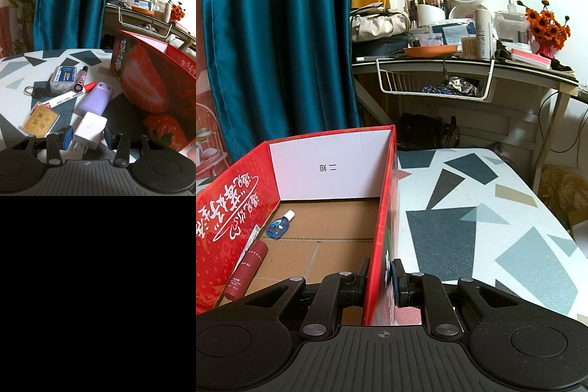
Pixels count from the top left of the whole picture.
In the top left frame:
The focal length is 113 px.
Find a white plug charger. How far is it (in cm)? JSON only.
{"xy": [90, 129], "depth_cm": 14.0}
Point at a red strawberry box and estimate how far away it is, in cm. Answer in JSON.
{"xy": [158, 84], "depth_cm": 14.3}
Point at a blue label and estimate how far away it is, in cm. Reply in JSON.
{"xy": [63, 79], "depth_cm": 22.2}
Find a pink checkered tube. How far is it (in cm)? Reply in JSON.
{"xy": [81, 79], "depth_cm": 22.2}
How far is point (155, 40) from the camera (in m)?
0.279
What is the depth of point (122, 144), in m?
0.081
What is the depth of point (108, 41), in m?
0.883
